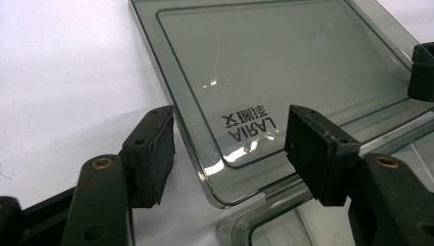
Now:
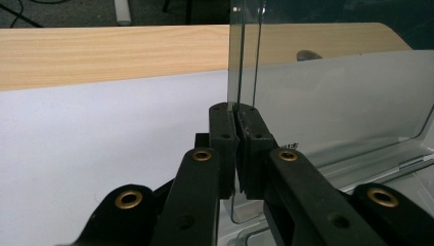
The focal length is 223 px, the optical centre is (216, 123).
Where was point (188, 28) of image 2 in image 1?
out of view
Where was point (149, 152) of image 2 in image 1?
[95, 96]
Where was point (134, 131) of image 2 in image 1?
[68, 65]
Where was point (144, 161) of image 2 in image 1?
[87, 110]
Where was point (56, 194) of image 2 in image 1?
out of view
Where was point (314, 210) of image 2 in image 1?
on the gripper
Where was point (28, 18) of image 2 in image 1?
out of view
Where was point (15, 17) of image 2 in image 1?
out of view
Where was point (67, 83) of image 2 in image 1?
out of view
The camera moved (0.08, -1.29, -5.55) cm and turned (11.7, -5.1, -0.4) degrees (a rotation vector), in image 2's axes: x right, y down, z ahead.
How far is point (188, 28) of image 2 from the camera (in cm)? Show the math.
Same point in image 1: out of view, so can't triangulate
Depth by eye: about 29.3 cm
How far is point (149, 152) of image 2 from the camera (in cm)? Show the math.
Same point in image 1: (95, 96)
Lens distortion: small
Without the rotation = (95, 96) rotated by (-11.7, 5.1, 0.4) degrees = (120, 141)
Shift in x = 120 - 149 = -29 px
Pixels from centre = 120 - 216 = -96 px
Depth = (focal length * move right - pixels from centre * move ahead) / shift = (223 * 0.08 - (-96) * (-5.55)) / (-29) = (17.84 - 532.8) / (-29) = -514.96 / (-29) = 17.8 cm
